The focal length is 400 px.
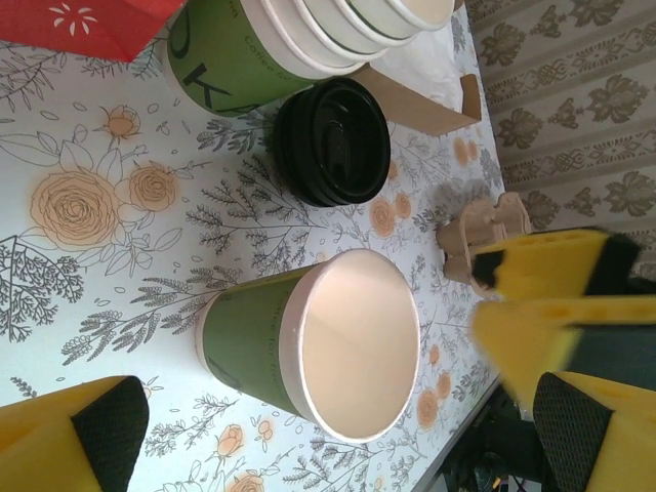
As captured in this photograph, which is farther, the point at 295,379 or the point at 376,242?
the point at 376,242

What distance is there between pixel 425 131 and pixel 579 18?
0.347 metres

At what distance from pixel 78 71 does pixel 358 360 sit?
21.8cm

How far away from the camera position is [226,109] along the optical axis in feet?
0.800

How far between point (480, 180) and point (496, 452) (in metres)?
0.354

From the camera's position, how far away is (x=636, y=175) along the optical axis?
583 millimetres

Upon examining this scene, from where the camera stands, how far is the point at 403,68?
0.370 metres

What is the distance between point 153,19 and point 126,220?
10.3cm

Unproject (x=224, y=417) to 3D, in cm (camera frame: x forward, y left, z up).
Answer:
(24.8, 6.7, -10.7)

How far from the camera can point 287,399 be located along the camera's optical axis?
0.167 meters

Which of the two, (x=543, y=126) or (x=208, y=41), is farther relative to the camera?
(x=543, y=126)

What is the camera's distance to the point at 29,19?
0.184m

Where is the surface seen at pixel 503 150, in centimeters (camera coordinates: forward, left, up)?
(69.7, -30.2, 16.9)

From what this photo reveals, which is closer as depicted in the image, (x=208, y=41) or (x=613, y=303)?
(x=613, y=303)

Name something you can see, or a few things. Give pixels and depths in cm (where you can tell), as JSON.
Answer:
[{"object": "cup", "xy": [308, 343]}, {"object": "flat black lid", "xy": [334, 144], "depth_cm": 31.2}]

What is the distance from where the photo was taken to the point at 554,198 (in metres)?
0.661

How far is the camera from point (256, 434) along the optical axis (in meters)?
0.263

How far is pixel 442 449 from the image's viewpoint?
1.389 feet
